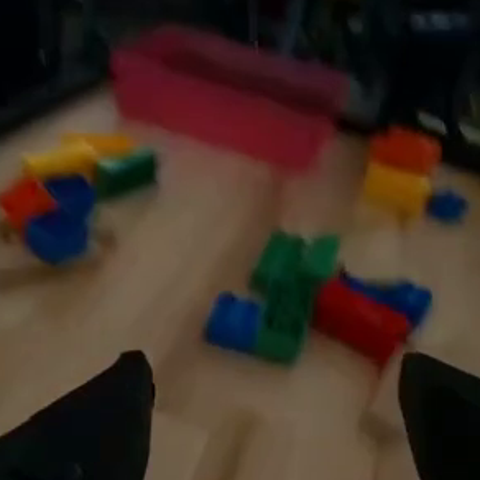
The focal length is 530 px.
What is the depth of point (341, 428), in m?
0.32
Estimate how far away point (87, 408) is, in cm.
7.8
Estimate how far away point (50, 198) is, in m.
0.38
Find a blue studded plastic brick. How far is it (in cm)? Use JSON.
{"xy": [234, 324], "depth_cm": 34.6}
